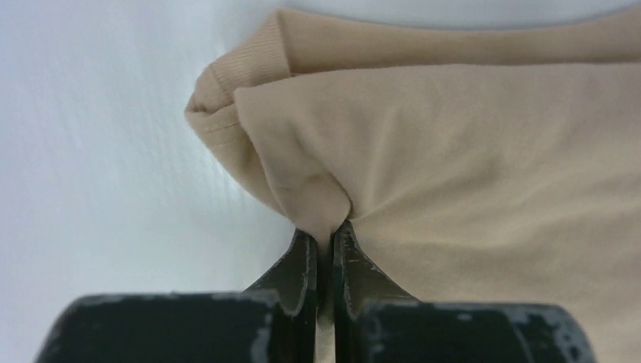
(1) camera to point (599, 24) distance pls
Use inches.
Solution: Roughly 4.9 in from the viewpoint.
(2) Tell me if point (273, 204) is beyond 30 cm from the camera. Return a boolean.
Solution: false
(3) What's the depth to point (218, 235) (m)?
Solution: I'd estimate 0.161 m.
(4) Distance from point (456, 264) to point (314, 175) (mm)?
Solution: ~75 mm
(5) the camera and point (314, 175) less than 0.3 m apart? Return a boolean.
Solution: true
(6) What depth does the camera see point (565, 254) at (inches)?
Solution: I'd estimate 5.8 in.
